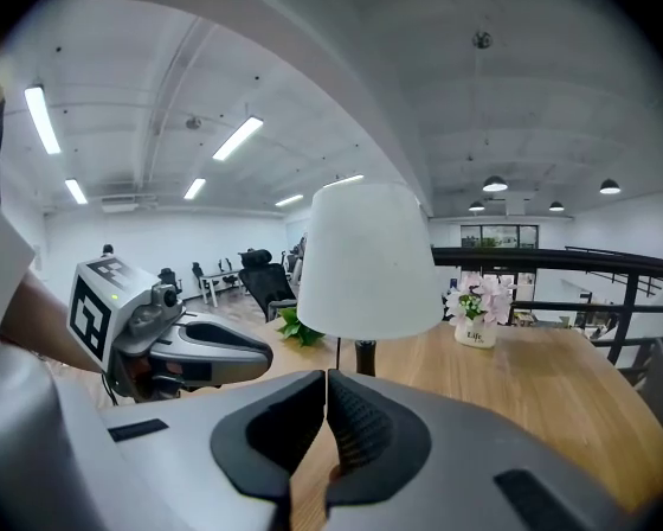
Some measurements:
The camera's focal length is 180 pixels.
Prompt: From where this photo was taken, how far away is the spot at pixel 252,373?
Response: 14.1 cm

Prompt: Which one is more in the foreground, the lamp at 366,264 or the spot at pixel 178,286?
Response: the lamp at 366,264

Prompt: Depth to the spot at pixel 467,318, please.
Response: 37.9 cm

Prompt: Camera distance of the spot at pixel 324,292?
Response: 19.8 cm

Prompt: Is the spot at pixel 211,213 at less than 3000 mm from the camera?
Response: no

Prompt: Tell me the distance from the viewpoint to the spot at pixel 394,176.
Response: 520.7 cm

